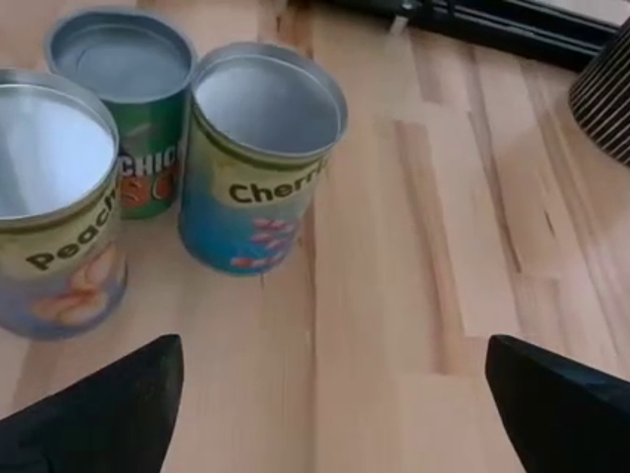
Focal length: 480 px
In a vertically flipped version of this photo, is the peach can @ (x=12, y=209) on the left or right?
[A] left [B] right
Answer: A
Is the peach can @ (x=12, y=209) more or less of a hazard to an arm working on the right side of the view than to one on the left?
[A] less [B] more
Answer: A
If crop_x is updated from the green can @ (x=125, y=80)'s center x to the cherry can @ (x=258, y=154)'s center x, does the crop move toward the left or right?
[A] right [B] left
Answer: A
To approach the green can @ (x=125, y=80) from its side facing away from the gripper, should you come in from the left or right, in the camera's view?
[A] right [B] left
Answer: B
